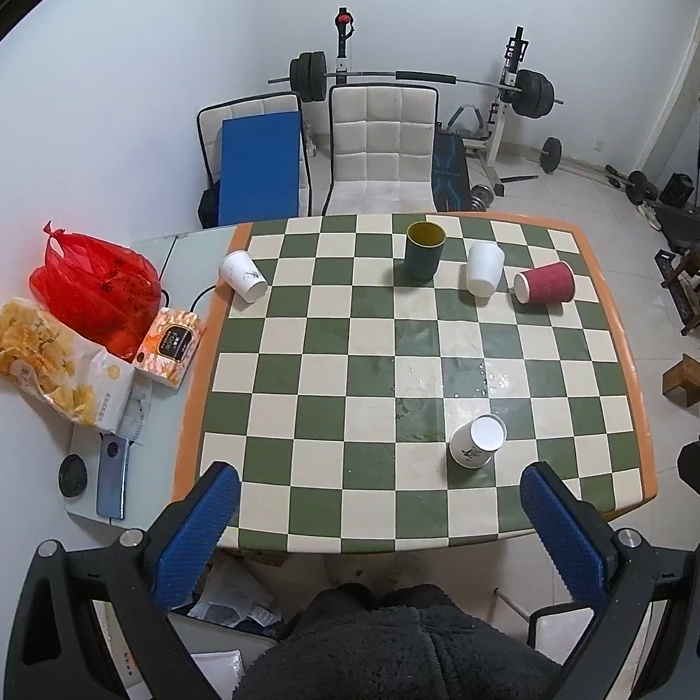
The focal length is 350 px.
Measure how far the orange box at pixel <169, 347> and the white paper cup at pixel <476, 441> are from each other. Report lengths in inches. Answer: They're about 20.4 inches apart.
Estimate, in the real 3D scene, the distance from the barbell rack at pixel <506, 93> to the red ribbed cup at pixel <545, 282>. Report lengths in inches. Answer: Looks like 70.6 inches.
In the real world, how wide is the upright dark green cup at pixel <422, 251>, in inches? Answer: Roughly 2.5 inches.
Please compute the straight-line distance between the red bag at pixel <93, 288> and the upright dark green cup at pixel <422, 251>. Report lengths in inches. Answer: The distance is about 23.5 inches.
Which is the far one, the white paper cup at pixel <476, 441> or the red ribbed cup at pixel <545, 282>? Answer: The farther one is the red ribbed cup.
